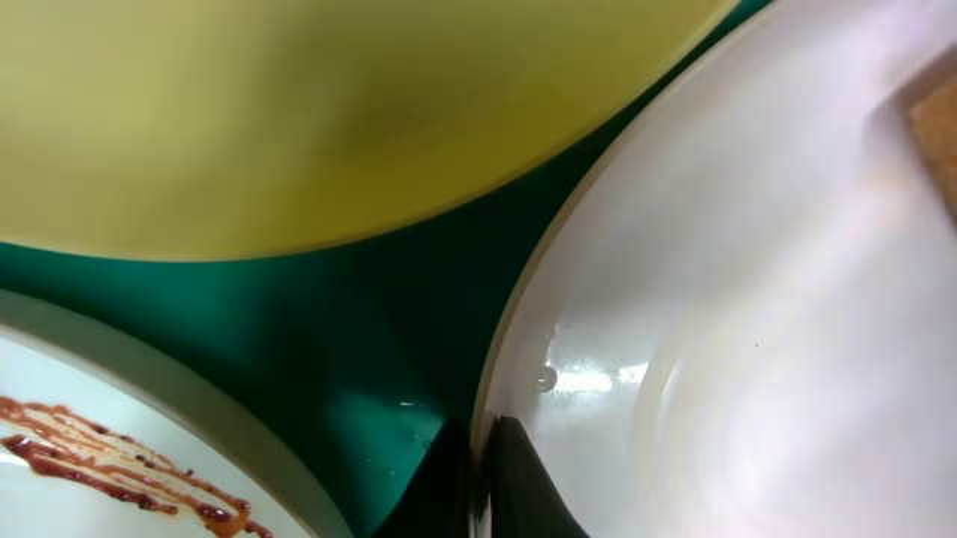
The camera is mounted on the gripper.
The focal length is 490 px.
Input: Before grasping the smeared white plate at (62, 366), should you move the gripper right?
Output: no
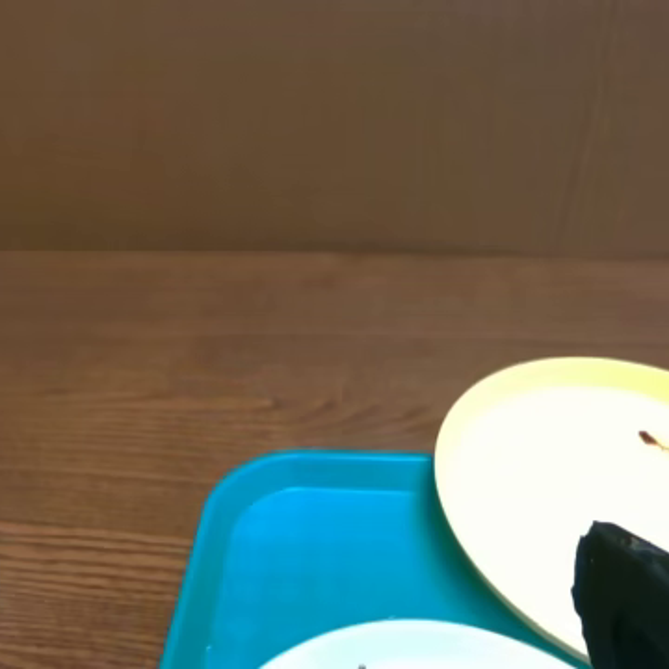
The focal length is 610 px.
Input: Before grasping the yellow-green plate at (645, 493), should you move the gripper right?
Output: yes
